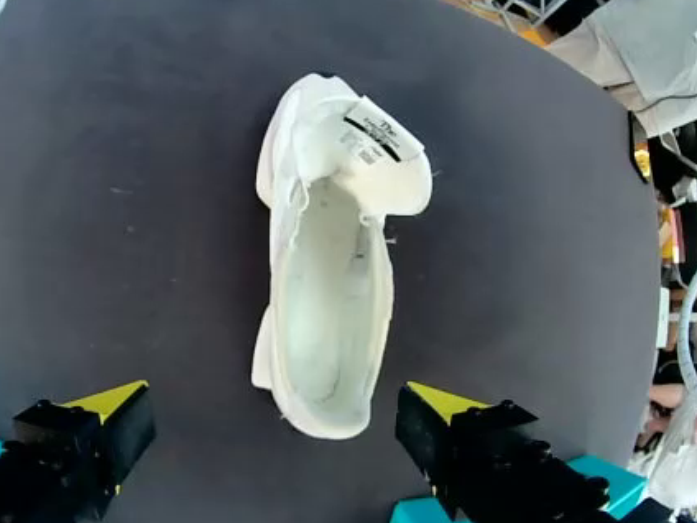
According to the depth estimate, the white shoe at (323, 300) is 25.6 cm from the camera.
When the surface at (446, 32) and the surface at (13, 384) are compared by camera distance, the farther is the surface at (446, 32).
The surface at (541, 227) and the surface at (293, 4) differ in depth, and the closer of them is the surface at (293, 4).
